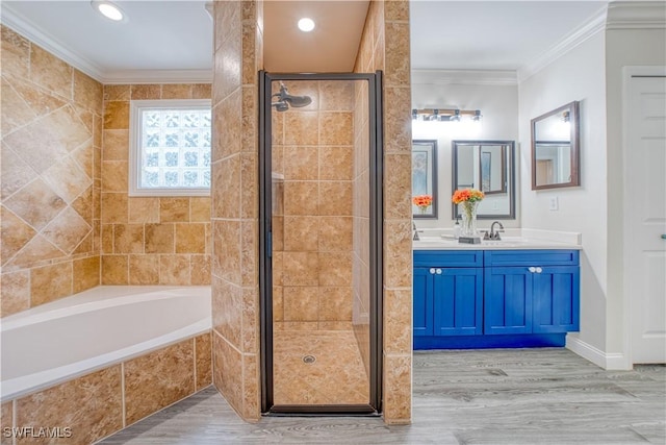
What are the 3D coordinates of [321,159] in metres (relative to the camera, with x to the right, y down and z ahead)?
(-0.10, -0.54, 2.60)

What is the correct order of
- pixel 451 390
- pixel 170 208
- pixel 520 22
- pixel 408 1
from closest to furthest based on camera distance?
pixel 408 1, pixel 451 390, pixel 520 22, pixel 170 208

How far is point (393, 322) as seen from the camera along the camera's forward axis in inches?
60.6

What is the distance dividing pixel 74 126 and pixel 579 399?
4.24 metres

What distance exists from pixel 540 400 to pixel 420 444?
0.90m

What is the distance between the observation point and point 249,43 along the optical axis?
154 centimetres

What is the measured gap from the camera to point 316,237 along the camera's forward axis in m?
2.62

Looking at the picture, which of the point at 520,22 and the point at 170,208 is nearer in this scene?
the point at 520,22

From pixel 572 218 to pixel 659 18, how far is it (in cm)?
149

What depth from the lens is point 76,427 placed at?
1346 mm

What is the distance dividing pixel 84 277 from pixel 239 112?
2377mm

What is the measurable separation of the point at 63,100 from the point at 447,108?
3.41 m

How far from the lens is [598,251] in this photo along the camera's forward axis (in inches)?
87.5

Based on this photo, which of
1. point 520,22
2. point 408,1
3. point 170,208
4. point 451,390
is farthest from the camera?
point 170,208

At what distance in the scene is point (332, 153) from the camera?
2.60 m

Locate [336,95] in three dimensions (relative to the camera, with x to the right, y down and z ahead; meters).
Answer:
(0.02, -0.85, 2.02)

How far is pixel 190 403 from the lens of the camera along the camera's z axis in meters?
1.72

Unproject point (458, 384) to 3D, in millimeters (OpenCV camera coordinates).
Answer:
(817, 1051, 1973)

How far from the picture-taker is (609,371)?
2.13 m

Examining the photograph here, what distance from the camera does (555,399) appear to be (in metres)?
1.81

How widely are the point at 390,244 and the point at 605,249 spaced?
1.78 metres

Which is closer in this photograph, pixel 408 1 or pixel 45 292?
pixel 408 1

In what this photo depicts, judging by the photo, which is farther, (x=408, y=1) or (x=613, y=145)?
(x=613, y=145)
